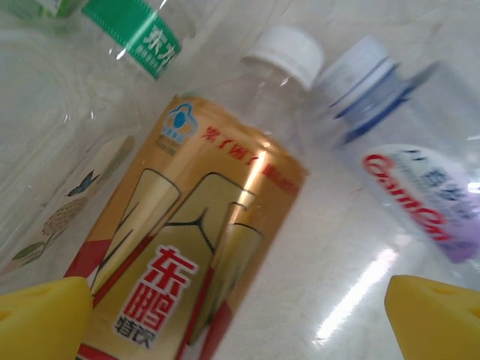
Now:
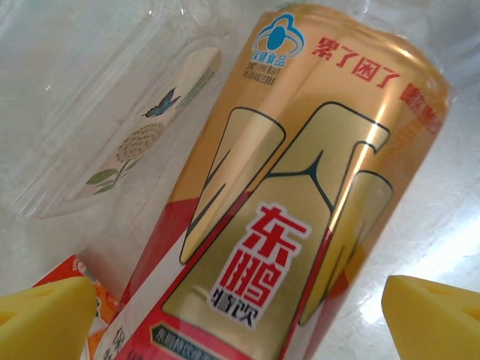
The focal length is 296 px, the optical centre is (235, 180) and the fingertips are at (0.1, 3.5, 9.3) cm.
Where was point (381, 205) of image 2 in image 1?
[253, 249]
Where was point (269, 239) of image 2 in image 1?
[165, 274]
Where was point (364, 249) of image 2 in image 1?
[243, 283]
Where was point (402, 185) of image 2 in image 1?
[270, 233]
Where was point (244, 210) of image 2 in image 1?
[146, 251]
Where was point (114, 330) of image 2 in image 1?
out of view
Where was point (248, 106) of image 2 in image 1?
[155, 169]
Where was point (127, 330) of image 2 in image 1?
out of view
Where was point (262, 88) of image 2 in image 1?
[166, 156]
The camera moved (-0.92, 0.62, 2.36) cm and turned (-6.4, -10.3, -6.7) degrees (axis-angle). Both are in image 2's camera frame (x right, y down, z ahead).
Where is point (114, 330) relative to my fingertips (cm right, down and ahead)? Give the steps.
In image 1: out of view, so can't triangulate
Depth by eye ≈ 9.2 cm
Right of the camera = (x - centre x) * depth / focal length = (114 - 235) * 9.2 / 296 = -3.8 cm
Down from the camera = (y - centre y) * depth / focal length = (330 - 180) * 9.2 / 296 = 4.7 cm
Offset = (right, down, depth) - fingertips = (-3.8, 4.7, 9.2) - (0.1, 3.5, 9.3) = (-3.9, 1.2, -0.1) cm
Between the fingers? maybe
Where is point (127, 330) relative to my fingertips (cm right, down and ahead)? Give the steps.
In image 1: out of view, so can't triangulate
Depth by eye ≈ 8.7 cm
Right of the camera = (x - centre x) * depth / focal length = (127 - 235) * 8.7 / 296 = -3.2 cm
Down from the camera = (y - centre y) * depth / focal length = (330 - 180) * 8.7 / 296 = 4.4 cm
Offset = (right, down, depth) - fingertips = (-3.2, 4.4, 8.7) - (0.1, 3.5, 9.3) = (-3.3, 0.9, -0.6) cm
Between the fingers? maybe
